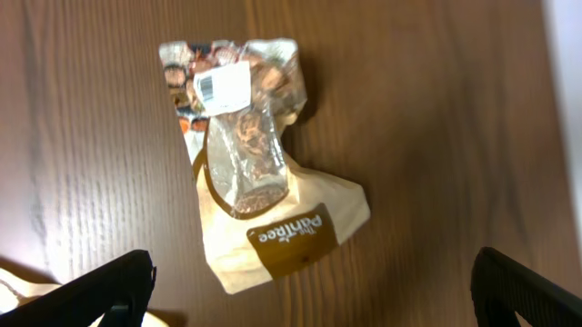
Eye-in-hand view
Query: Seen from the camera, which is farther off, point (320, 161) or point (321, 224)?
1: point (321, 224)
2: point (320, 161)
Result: 2: point (320, 161)
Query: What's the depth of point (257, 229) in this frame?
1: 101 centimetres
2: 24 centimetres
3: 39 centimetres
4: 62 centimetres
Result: 2: 24 centimetres
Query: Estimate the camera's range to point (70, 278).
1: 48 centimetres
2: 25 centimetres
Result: 2: 25 centimetres
